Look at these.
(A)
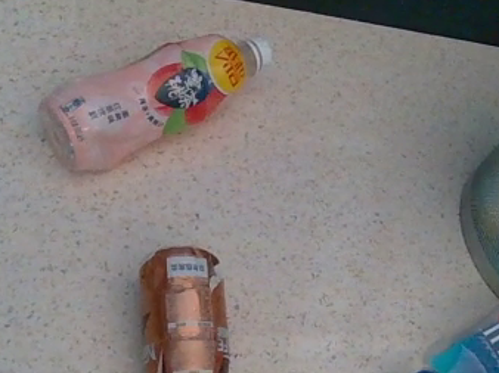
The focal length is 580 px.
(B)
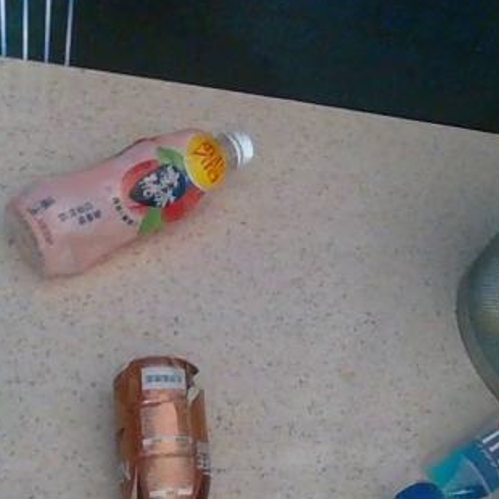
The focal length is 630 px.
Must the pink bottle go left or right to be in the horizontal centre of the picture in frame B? right
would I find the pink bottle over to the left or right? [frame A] left
